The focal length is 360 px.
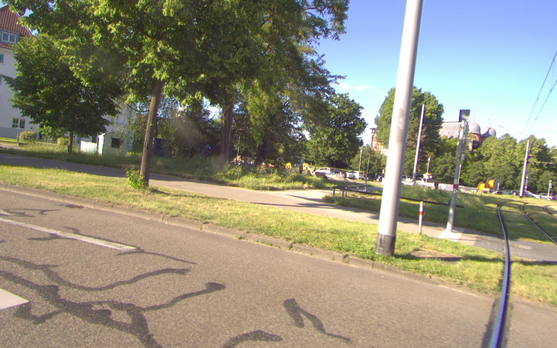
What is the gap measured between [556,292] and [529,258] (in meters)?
3.63

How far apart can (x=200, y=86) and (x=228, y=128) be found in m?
10.5

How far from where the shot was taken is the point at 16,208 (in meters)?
6.92

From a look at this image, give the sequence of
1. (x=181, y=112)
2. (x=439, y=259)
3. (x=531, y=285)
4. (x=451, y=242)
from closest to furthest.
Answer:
1. (x=531, y=285)
2. (x=439, y=259)
3. (x=451, y=242)
4. (x=181, y=112)

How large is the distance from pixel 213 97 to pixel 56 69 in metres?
13.9

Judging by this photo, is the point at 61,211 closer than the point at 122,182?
Yes

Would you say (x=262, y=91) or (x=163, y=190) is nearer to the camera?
(x=163, y=190)

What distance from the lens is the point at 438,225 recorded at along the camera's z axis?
518 inches

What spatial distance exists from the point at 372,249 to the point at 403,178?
1.50 meters

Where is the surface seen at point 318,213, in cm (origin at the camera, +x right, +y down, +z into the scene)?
(137, 129, 1233)

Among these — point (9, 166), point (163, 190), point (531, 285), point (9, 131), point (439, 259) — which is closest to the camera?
point (531, 285)

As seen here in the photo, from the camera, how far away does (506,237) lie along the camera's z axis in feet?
43.3

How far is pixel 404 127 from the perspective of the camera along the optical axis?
6.61 meters

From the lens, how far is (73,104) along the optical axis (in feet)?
68.6

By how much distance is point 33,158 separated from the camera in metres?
17.9

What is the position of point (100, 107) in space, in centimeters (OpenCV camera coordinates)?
(-1082, -388, 2103)

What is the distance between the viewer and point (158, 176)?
16913mm

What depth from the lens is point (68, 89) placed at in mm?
19331

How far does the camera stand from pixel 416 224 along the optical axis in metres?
12.7

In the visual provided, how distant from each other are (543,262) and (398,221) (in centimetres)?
476

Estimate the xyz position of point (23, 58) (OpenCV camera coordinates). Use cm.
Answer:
(-1355, -593, 1822)

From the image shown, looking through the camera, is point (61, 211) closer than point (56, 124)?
Yes

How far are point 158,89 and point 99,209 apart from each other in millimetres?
4332
